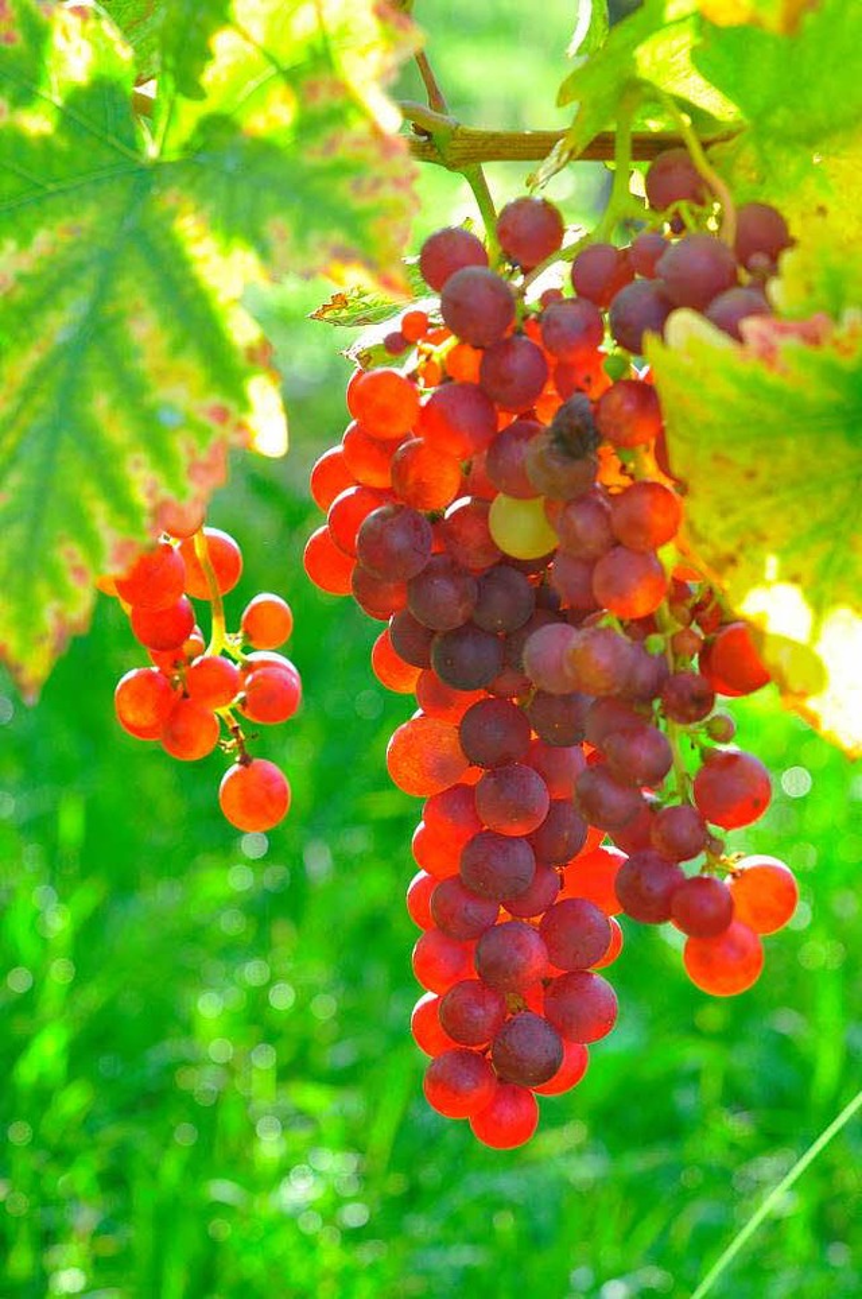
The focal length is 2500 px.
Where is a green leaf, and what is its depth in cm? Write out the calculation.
Pixel: (372, 303)
Endpoints: (311, 318), (427, 289)
Span in the image = √((427 − 311)² + (318 − 289)²) = 120 px
True span ≈ 2.9 cm
Distance from the camera = focal length × true span / span in the image = 2500 × 2.9 / 120 = 60.4 cm
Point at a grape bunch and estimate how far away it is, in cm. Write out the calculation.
Pixel: (554, 642)
Endpoints: (534, 1127), (547, 204)
Span in the image = √((547 − 534)² + (1127 − 204)²) = 923 px
True span ≈ 18.7 cm
Distance from the camera = focal length × true span / span in the image = 2500 × 18.7 / 923 = 50.7 cm
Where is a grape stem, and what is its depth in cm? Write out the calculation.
Pixel: (520, 143)
Endpoints: (410, 140), (730, 138)
Span in the image = √((730 − 410)² + (140 − 138)²) = 320 px
True span ≈ 6.8 cm
Distance from the camera = focal length × true span / span in the image = 2500 × 6.8 / 320 = 53.1 cm
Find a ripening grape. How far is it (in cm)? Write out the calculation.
Pixel: (764, 894)
Endpoints: (753, 856), (773, 933)
Span in the image = √((773 − 753)² + (933 − 856)²) = 80 px
True span ≈ 1.6 cm
Distance from the camera = focal length × true span / span in the image = 2500 × 1.6 / 80 = 50.0 cm
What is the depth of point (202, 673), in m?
0.61
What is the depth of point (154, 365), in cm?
47.4
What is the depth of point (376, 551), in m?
0.51
